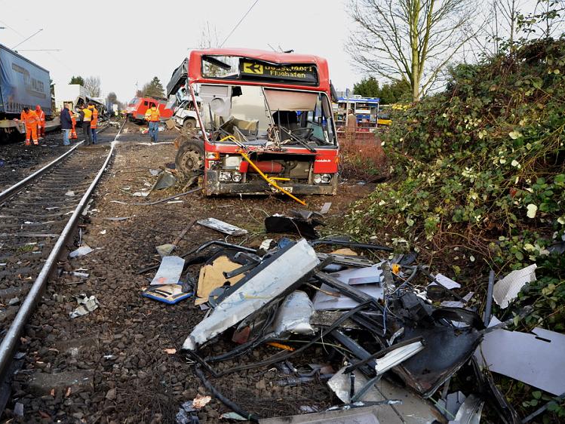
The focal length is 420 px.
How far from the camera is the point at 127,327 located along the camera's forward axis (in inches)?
153

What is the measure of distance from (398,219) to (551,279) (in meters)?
2.22

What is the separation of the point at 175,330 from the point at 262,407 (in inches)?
50.0

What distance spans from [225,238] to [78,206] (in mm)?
3172

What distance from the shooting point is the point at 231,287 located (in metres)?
4.09

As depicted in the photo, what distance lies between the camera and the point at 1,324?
3786 millimetres

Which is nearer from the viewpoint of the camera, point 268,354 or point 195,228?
point 268,354

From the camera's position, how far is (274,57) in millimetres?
8475

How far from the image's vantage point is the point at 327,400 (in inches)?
119

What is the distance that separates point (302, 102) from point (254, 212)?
8.73 ft

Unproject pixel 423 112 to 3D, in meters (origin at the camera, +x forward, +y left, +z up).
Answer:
(6.59, -2.18, 1.55)

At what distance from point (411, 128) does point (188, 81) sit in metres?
4.57

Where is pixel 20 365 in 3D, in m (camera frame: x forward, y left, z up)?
(3.22, 2.00, -1.17)

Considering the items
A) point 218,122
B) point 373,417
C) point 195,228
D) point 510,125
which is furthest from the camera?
point 218,122

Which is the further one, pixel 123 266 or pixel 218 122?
pixel 218 122

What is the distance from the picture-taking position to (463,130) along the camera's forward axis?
5.68m

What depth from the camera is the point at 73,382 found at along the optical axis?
9.95 ft

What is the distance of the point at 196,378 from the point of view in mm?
3183

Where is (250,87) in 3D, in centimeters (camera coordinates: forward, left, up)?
(873, 67, 256)

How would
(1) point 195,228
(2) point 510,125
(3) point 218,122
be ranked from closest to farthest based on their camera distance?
(2) point 510,125
(1) point 195,228
(3) point 218,122

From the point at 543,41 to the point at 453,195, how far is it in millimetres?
2567

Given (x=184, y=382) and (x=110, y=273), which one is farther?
(x=110, y=273)

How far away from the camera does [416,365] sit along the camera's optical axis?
3102 mm
